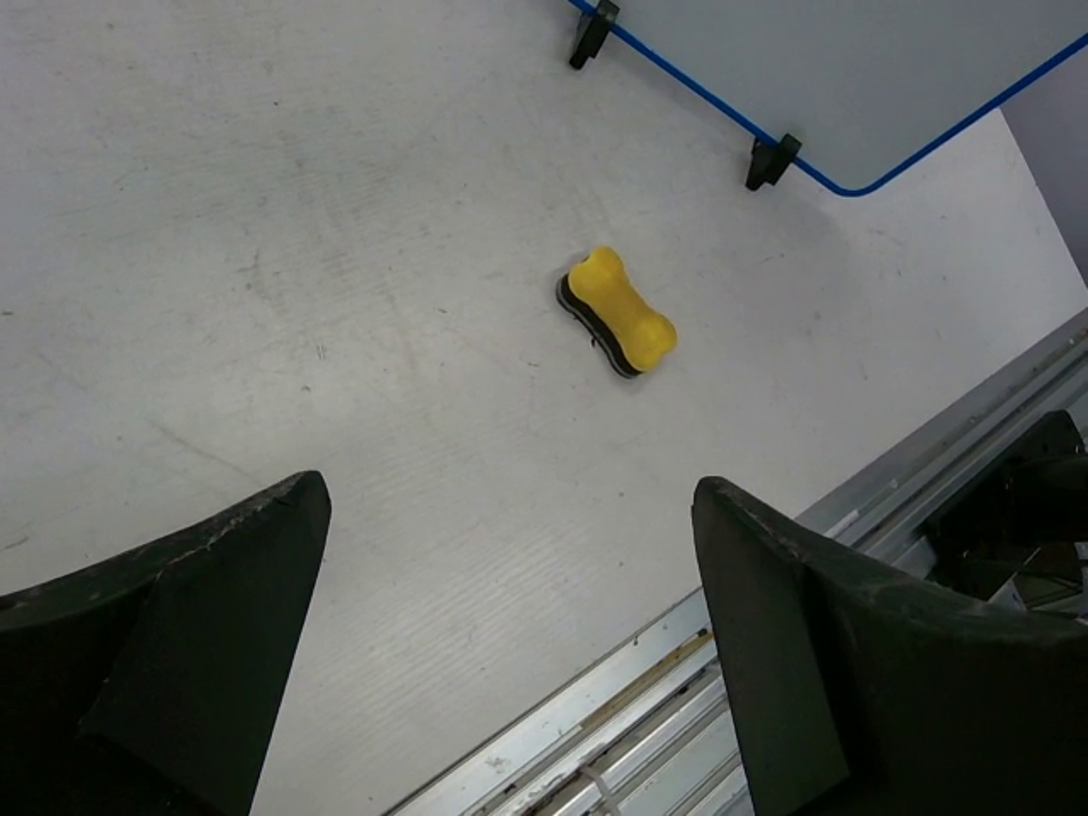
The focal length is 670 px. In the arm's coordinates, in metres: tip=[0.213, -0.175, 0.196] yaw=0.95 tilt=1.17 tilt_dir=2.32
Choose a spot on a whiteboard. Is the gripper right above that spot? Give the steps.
Whiteboard: at (874, 80)
Where the gripper would land: (357, 534)
Offset right in the image ~ 0.275 m
Offset up in the image ~ 0.273 m
Image right, in the arm's axes = (cos(yaw), sin(yaw)) = (cos(0.95), sin(0.95)) = (0.582, 0.813)
Image up, in the arm's axes = (-sin(yaw), cos(yaw)) = (-0.813, 0.582)
Move = offset right * image right + offset up * image up = 0.275 * (0.582, 0.813) + 0.273 * (-0.813, 0.582) = (-0.062, 0.382) m
Target = tip + move = (0.213, -0.175) + (-0.062, 0.382) = (0.151, 0.207) m
Distance to move = sqrt((-0.062)**2 + 0.382**2) = 0.387 m
Lined up (within 0.02 m)? 0.387 >= 0.02, so no
